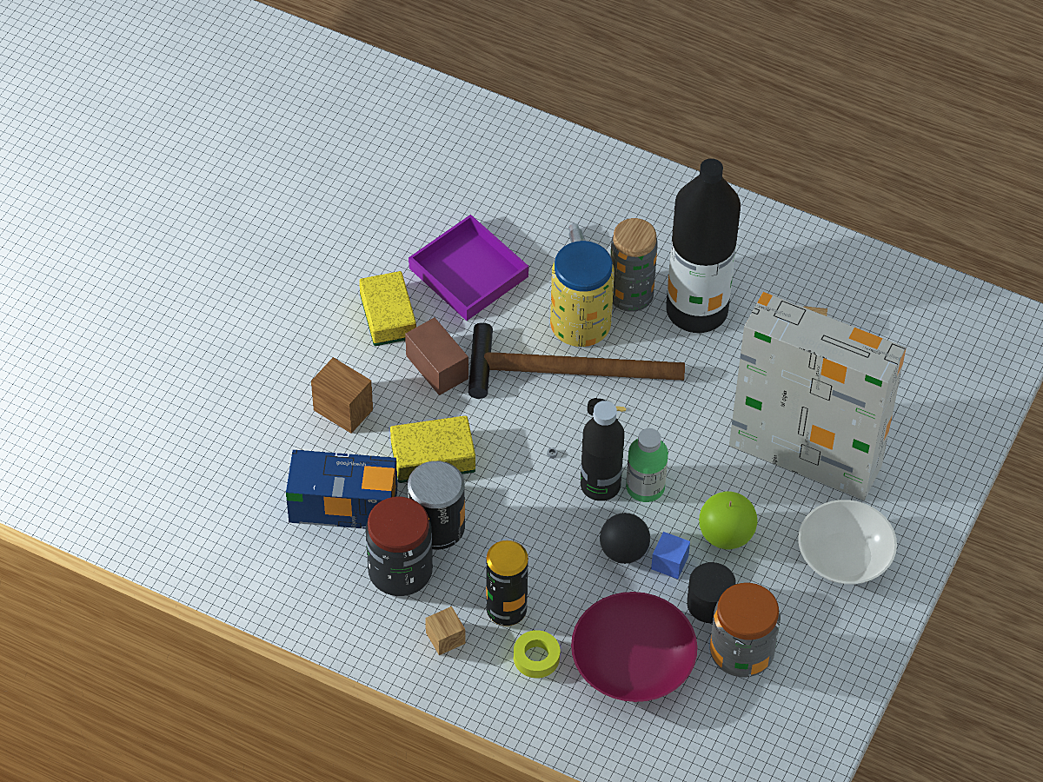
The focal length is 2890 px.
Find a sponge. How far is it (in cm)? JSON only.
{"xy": [387, 308], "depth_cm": 400.0}
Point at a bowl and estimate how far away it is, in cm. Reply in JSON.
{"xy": [634, 646], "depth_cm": 373.6}
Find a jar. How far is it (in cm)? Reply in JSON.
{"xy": [745, 630], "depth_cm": 363.1}
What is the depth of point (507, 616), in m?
3.731
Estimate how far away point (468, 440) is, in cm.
387.2
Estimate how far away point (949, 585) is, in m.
4.731
